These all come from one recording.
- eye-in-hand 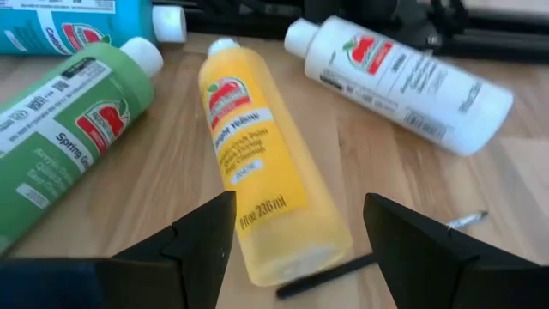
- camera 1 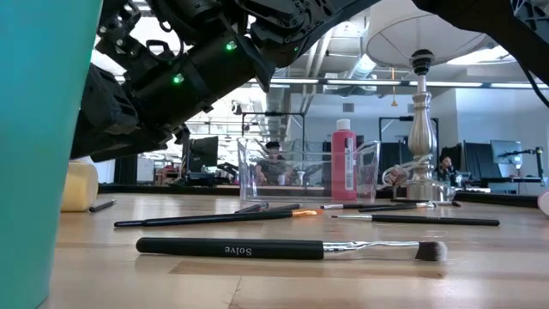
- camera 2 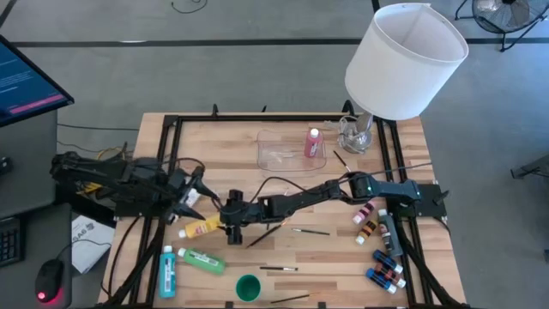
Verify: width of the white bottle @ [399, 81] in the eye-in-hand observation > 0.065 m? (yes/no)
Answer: no
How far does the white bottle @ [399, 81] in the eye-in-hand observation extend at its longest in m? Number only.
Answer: 0.164
